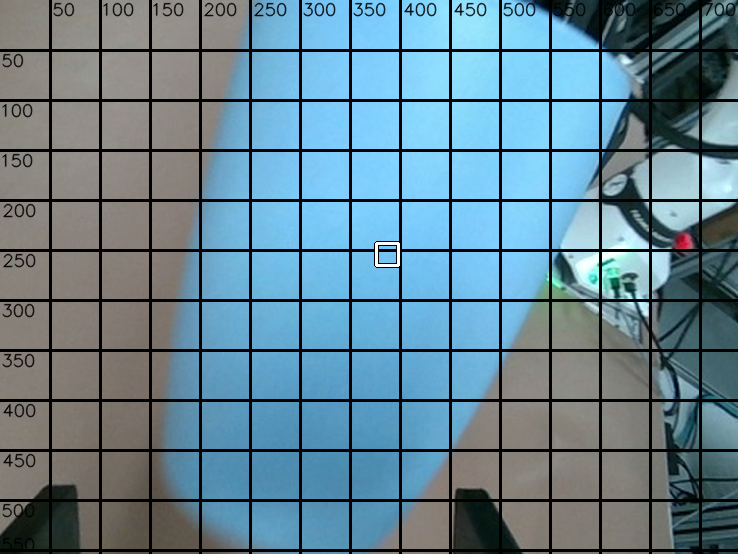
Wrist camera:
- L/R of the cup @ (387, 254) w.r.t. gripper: Right
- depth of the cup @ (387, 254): 14.9 centimetres
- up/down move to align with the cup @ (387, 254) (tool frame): Up 6.4 centimetres
